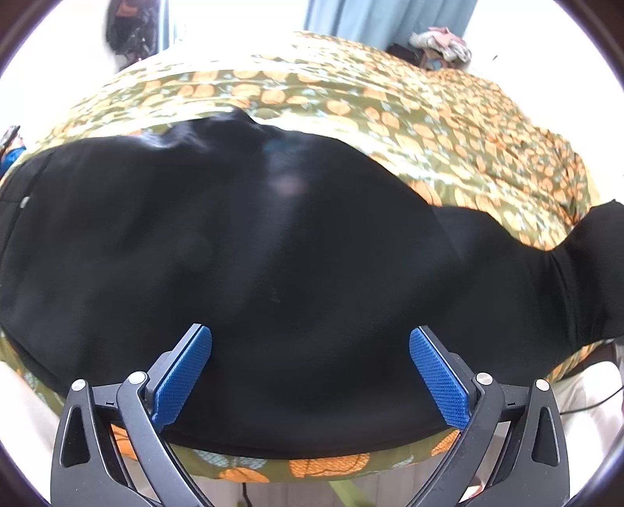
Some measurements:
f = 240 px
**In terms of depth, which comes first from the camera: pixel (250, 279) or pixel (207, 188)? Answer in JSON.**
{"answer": "pixel (250, 279)"}

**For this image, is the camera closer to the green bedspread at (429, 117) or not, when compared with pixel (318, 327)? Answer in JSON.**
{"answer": false}

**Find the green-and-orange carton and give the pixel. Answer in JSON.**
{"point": null}

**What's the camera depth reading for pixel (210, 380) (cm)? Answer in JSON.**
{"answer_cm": 9.6}

